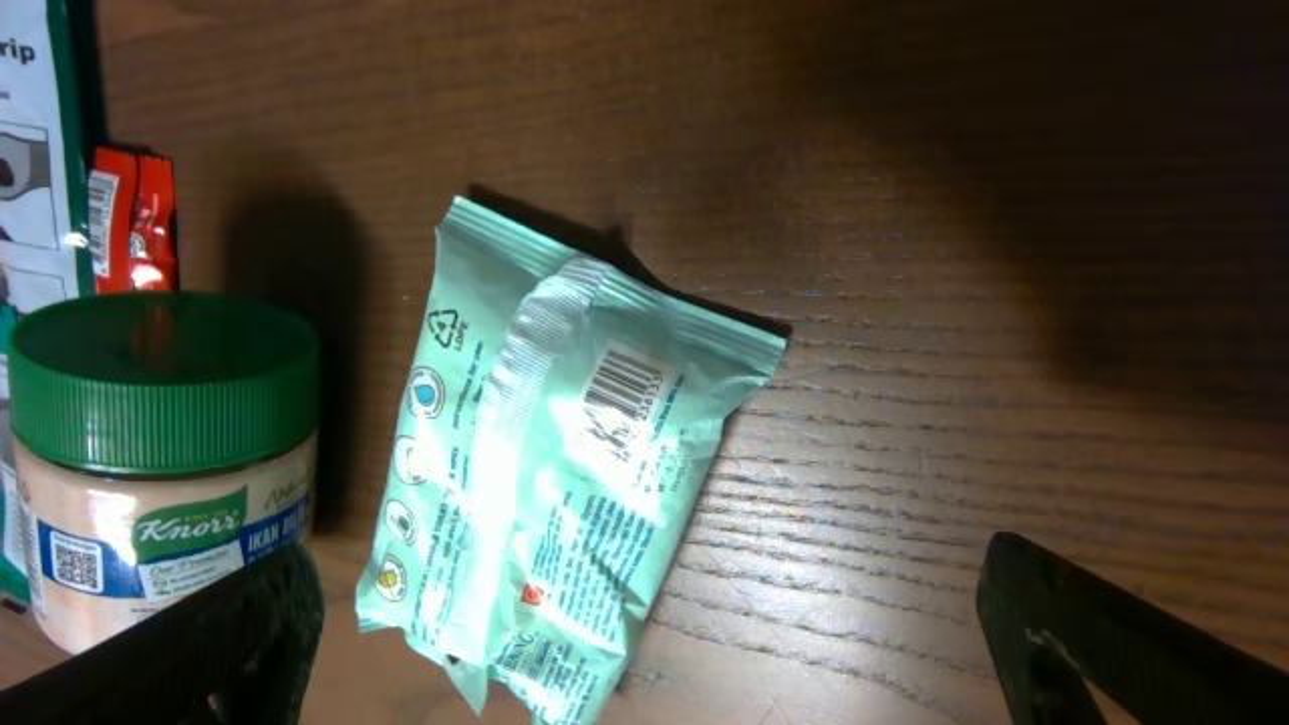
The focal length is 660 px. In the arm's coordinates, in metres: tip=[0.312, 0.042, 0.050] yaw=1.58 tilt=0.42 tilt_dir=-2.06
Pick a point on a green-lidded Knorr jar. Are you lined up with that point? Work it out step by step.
Green-lidded Knorr jar: at (164, 379)
Where the gripper would land: (739, 451)
Gap right in the image ~ -0.121 m
Gap up in the image ~ 0.018 m
Image right, in the arm's axes = (cos(yaw), sin(yaw)) = (cos(1.58), sin(1.58)) = (-0.009, 1.000)
Image up, in the arm's axes = (-sin(yaw), cos(yaw)) = (-1.000, -0.009)
Move = gap right * image right + gap up * image up = -0.121 * (-0.009, 1.000) + 0.018 * (-1.000, -0.009) = (-0.017, -0.121) m
Goal = tip + move = (0.312, 0.042) + (-0.017, -0.121) = (0.295, -0.079) m
Distance to move = sqrt((-0.017)**2 + (-0.121)**2) = 0.122 m
Lined up (within 0.02 m)? 0.122 >= 0.02, so no
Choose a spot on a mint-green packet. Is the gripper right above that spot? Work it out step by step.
Mint-green packet: at (597, 375)
Where the gripper would land: (739, 451)
Gap right in the image ~ -0.028 m
Gap up in the image ~ 0.020 m
Image right, in the arm's axes = (cos(yaw), sin(yaw)) = (cos(1.58), sin(1.58)) = (-0.009, 1.000)
Image up, in the arm's axes = (-sin(yaw), cos(yaw)) = (-1.000, -0.009)
Move = gap right * image right + gap up * image up = -0.028 * (-0.009, 1.000) + 0.020 * (-1.000, -0.009) = (-0.020, -0.028) m
Goal = tip + move = (0.312, 0.042) + (-0.020, -0.028) = (0.292, 0.014) m
Distance to move = sqrt((-0.020)**2 + (-0.028)**2) = 0.034 m
Lined up (within 0.02 m)? 0.034 >= 0.02, so no
